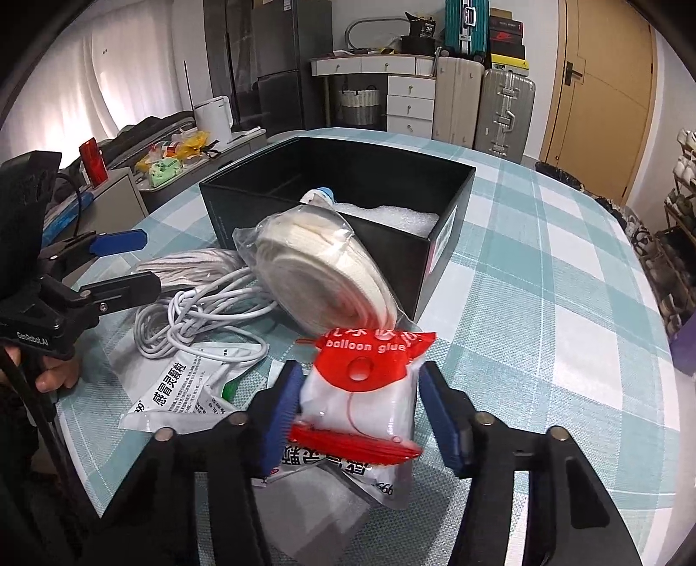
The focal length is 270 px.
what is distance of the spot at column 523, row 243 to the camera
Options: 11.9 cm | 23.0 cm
23.0 cm

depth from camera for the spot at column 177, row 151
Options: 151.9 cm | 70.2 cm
70.2 cm

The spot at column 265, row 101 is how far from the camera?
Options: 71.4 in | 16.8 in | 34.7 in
71.4 in

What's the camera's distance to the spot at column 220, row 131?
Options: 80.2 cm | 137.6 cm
80.2 cm

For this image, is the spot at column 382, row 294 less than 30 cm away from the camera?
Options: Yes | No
Yes

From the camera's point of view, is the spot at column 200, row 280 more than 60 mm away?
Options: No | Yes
Yes

